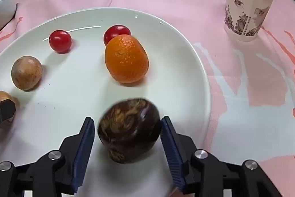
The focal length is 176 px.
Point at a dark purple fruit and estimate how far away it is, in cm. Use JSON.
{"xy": [129, 133], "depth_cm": 10.0}
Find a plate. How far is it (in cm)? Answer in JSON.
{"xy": [79, 96], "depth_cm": 17.3}
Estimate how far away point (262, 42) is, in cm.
18.5
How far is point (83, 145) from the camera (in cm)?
8.7
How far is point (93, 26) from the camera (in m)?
0.229
